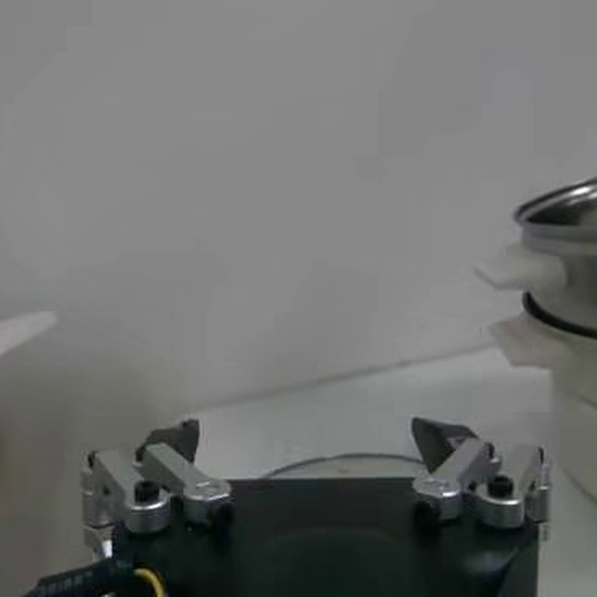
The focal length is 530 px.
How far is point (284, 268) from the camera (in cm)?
74.3
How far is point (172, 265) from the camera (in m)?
0.754
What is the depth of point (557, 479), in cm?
44.2
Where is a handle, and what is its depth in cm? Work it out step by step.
Position in the image: (518, 270)
Opposite edges: (474, 268), (563, 268)
Size in the image = 563 - 474 = 89 px
True size ≈ 6.4 cm
Depth = focal length · true size / size in the image = 530 · 6.4 / 89 = 38.1 cm
